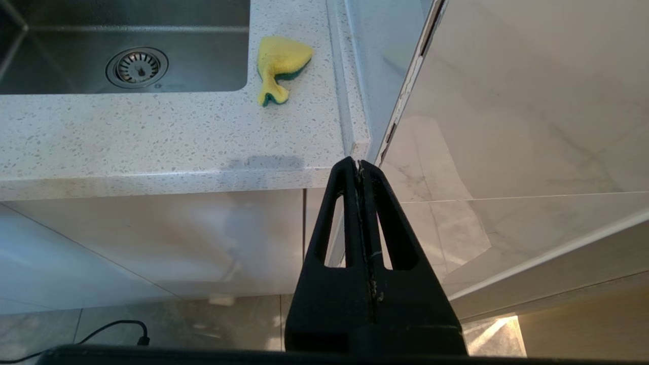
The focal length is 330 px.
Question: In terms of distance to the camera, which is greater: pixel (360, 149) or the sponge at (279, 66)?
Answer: the sponge at (279, 66)

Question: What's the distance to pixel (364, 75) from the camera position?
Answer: about 294 mm

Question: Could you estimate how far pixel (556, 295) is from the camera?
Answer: about 750 mm

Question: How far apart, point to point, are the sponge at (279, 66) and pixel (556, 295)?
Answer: about 810 mm

